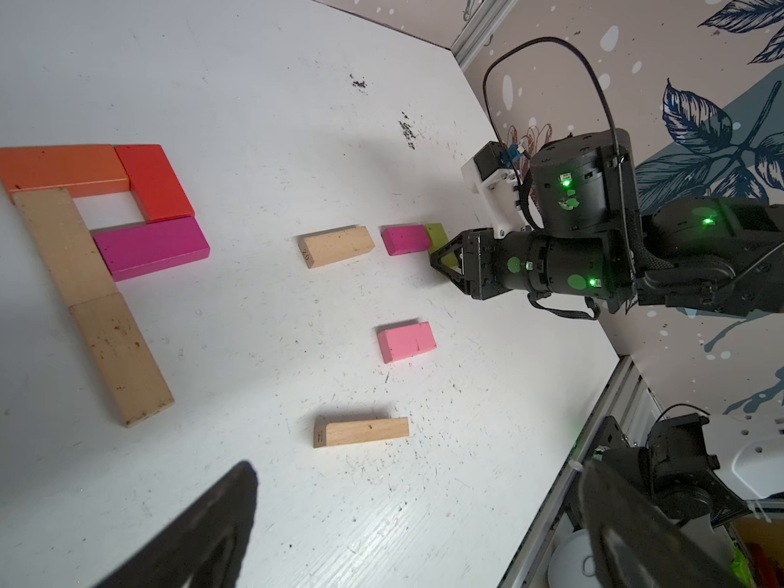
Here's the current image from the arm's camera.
Measured along the approach axis, the fingertips are short of the magenta rectangular brick at (142, 250) by 15.2 centimeters.
The fingertips will meet the red block at (162, 201) after a gripper-frame move of 18.9 centimeters left, 3.1 centimeters up and 18.5 centimeters forward.
From the current fingertip position, the orange block at (81, 168) is reached by moving 22.7 centimeters left, 5.5 centimeters up and 17.1 centimeters forward.
Projected onto the approach axis, the distance from the fingertips to the long magenta block at (404, 239) comes to 30.8 centimeters.
The left/right displacement of the magenta rectangular brick at (142, 250) relative to the tool tip is 18.9 centimeters left.
From the hand camera's perspective, the magenta rectangular brick at (142, 250) is offset from the gripper centerline by 0.7 centimeters up.
